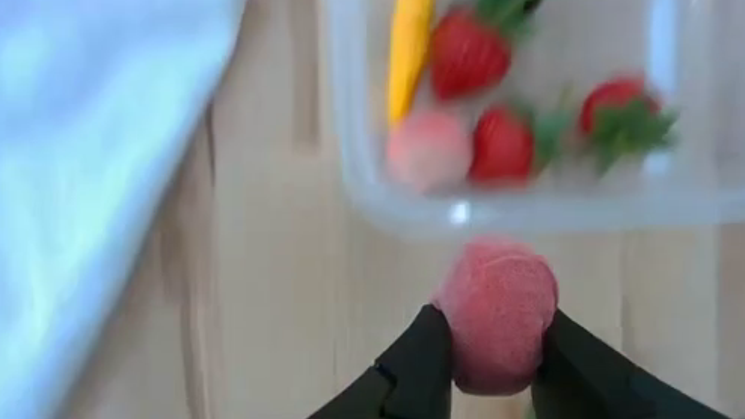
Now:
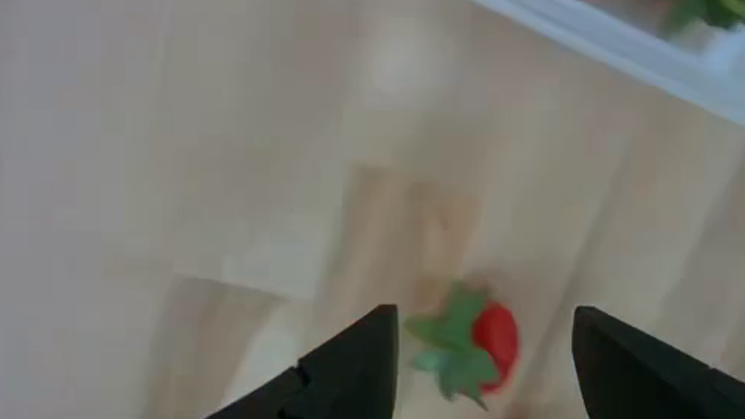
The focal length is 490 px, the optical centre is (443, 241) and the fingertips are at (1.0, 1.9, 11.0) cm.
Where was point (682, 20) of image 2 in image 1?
[613, 161]
